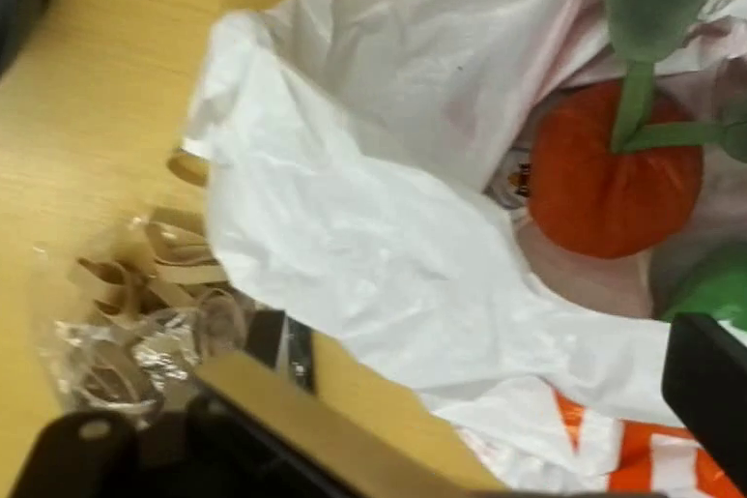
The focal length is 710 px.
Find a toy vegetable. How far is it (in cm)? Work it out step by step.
Pixel: (612, 175)
Opposite edges: (539, 121), (673, 233)
Size in pixels = √((673 − 539)² + (233 − 121)²) = 175 px
Physical size ≈ 8.3 cm
Distance from the camera = focal length × physical size / size in pixels = 710 × 8.3 / 175 = 33.7 cm
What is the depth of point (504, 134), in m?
0.350
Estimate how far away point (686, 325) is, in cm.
15.4
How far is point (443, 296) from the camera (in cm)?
30.3
